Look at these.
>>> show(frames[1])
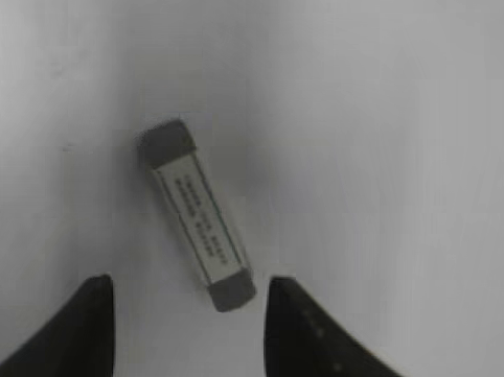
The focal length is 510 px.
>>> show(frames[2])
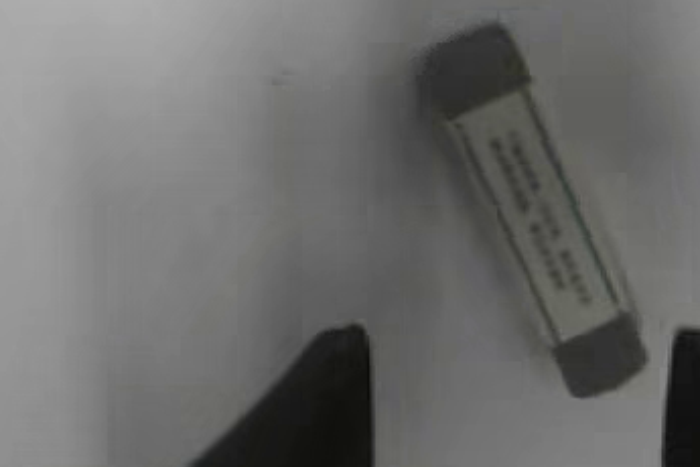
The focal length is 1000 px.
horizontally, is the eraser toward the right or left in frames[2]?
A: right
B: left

A

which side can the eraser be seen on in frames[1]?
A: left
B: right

A

